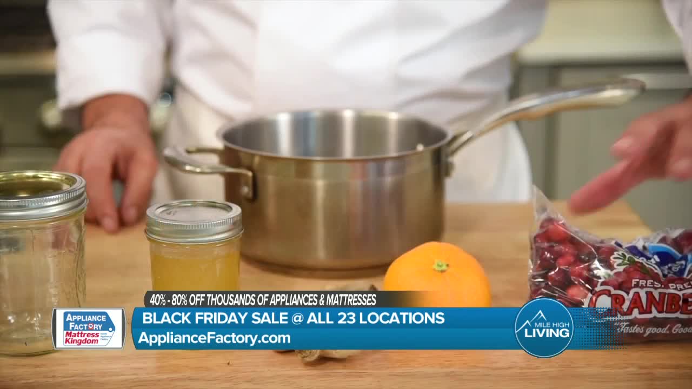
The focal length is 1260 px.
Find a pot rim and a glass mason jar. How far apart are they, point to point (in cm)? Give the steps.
Pot rim: pixel (318, 112), depth ≈ 121.6 cm
Glass mason jar: pixel (194, 245), depth ≈ 94.6 cm
Difference in the image plane ≈ 14.5 cm
Depth difference = 121.6 - 94.6 = 27.0 cm
Straight-line distance = √(difference in the image plane² + depth difference²) = √(14.5² + 27.0²) = 30.6 cm
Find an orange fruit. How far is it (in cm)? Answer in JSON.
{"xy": [439, 276], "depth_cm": 95.0}
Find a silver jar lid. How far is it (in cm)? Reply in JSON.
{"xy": [194, 221], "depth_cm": 94.2}
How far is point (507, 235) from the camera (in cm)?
118.5
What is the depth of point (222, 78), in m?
1.356
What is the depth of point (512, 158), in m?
1.455
